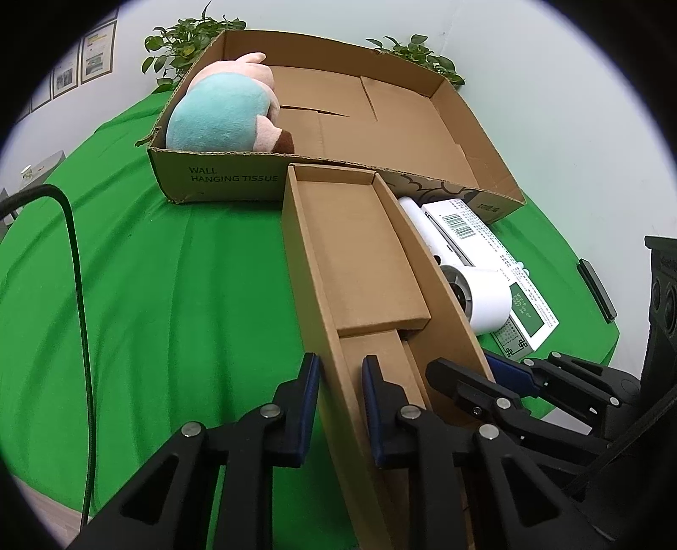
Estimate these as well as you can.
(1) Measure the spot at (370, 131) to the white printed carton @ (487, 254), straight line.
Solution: Approx. 25.0cm.
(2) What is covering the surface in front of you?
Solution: A green cloth
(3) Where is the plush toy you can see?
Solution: In the wide cardboard box
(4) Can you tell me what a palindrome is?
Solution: A palindrome is a word or phrase that reads the same forwards and backwards, such as "level".
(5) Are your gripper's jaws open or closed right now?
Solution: Open
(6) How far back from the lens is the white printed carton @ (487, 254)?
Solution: Approx. 23.1cm.
